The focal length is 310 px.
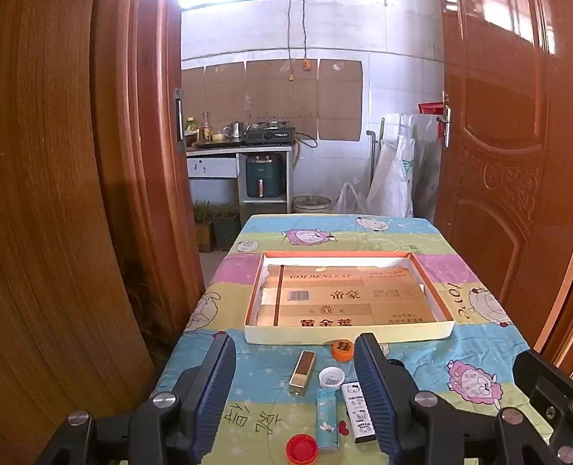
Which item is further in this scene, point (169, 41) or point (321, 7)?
point (321, 7)

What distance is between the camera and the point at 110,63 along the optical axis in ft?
0.909

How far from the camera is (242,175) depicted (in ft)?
6.642

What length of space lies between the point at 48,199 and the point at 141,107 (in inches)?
7.19

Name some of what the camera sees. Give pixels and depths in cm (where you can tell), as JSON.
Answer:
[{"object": "shallow box tray", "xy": [349, 333]}, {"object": "gold lighter", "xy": [302, 372], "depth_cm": 33.1}]

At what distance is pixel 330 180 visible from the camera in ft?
7.831

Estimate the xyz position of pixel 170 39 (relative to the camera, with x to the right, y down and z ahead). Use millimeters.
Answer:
(-170, -288, 357)

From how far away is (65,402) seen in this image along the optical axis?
0.620ft

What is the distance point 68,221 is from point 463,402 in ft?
1.523

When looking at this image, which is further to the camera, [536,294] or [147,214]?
[536,294]

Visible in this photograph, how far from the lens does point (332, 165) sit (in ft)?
7.705

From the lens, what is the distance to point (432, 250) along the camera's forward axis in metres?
0.674

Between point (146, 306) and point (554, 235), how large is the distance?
0.869 m

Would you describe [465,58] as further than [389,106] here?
No

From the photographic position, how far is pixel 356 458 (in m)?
0.231

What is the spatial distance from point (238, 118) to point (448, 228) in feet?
5.887

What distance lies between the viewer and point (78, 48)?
0.653ft

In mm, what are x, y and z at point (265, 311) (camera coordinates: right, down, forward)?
(-33, 124, 468)
